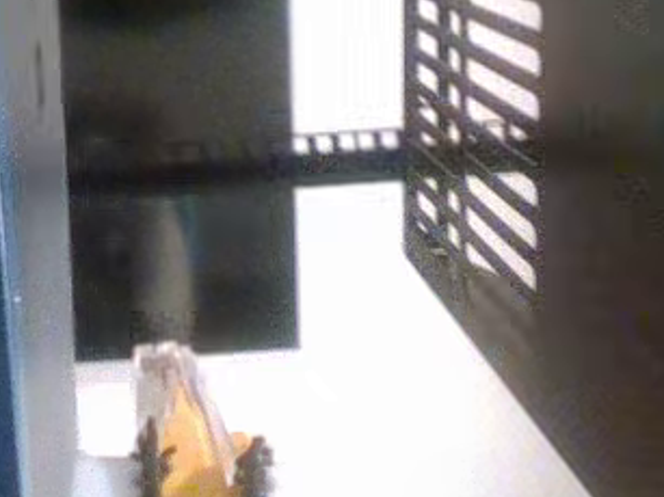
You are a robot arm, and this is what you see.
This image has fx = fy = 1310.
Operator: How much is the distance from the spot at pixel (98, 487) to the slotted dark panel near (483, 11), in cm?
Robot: 39.6 centimeters
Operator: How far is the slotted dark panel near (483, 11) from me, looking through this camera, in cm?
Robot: 49.4 centimeters
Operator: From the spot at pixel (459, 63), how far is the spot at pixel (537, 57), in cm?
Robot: 9.2 centimeters
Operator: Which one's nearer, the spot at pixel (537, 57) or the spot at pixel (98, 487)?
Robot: the spot at pixel (98, 487)
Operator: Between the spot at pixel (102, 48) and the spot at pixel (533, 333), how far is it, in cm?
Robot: 45.3 centimeters
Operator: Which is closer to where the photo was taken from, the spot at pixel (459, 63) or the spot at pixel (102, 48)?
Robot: the spot at pixel (459, 63)
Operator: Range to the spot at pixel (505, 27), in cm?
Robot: 46.7 centimeters
